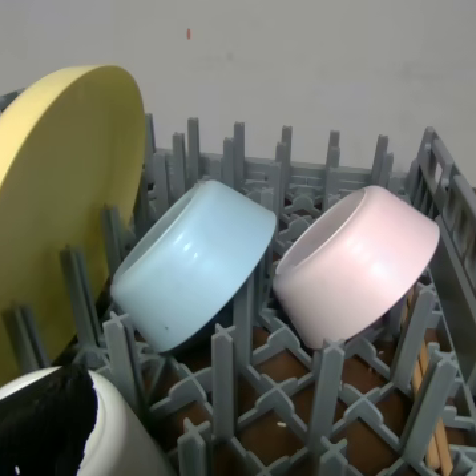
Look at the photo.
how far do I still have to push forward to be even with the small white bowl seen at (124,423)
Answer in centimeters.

Approx. 3.9 centimeters

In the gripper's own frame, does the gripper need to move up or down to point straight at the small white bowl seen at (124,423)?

Down

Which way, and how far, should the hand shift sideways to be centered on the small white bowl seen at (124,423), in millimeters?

Left: 58 millimeters

